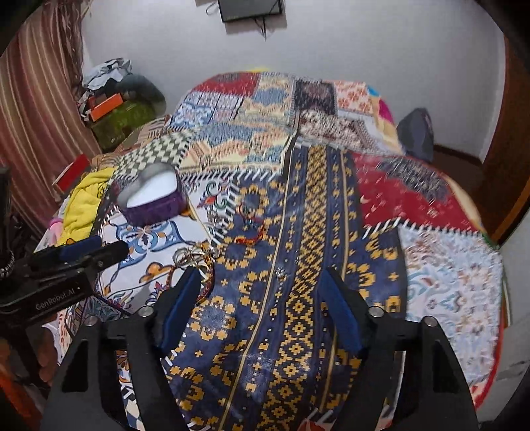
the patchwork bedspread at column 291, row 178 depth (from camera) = 25 centimeters
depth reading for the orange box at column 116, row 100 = 106 centimeters
